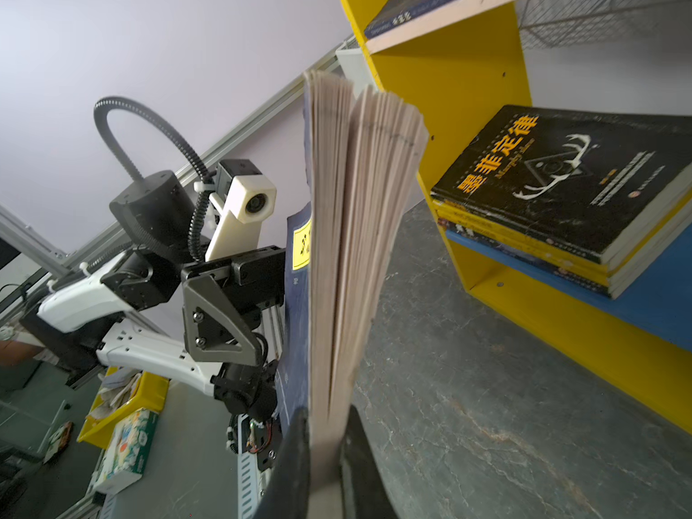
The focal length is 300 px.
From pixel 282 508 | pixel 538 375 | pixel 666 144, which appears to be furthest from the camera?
pixel 538 375

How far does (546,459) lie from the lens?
36.1cm

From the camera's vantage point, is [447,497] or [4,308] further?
[4,308]

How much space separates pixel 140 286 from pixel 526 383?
0.488m

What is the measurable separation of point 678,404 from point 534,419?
12.7 centimetres

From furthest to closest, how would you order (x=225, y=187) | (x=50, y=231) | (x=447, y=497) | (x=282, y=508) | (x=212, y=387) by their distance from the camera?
(x=50, y=231), (x=212, y=387), (x=447, y=497), (x=225, y=187), (x=282, y=508)

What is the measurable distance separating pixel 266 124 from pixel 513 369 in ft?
2.022

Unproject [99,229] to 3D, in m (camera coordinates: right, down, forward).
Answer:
(-0.551, -0.064, 0.626)

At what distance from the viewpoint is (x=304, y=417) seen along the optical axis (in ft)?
0.276

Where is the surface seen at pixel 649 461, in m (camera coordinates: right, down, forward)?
(0.294, 0.185, 0.324)

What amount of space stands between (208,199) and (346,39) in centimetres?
54.2

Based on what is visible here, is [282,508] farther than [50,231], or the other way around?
[50,231]

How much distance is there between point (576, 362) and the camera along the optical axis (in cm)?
40.7

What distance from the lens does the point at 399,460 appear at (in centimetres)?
42.8

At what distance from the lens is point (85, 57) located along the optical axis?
19.80 inches

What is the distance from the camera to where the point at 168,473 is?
0.607 meters

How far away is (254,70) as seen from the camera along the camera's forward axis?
598 mm

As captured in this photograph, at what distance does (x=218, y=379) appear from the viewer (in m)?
0.487

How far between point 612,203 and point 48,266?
91.7 cm

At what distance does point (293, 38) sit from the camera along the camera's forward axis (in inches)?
23.51

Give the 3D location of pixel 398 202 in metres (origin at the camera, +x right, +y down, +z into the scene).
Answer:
(0.012, -0.013, 0.073)

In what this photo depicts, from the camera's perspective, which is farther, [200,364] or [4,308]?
[4,308]

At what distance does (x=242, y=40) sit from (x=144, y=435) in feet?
2.765
